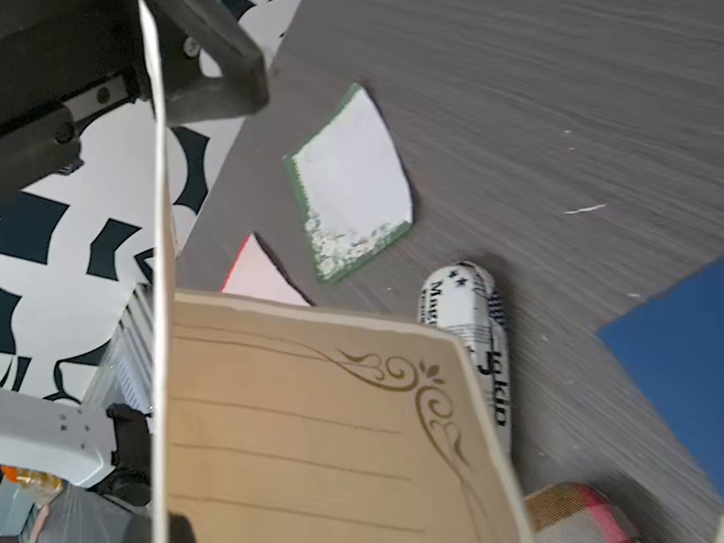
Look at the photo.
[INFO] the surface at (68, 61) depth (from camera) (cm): 16.3
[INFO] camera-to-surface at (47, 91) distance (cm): 16.2
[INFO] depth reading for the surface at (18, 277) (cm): 70.2
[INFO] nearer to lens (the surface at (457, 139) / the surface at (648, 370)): surface at (648, 370)
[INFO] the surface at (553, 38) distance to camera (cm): 48.2
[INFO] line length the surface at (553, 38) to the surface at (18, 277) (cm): 69.9
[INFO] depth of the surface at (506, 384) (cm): 44.2
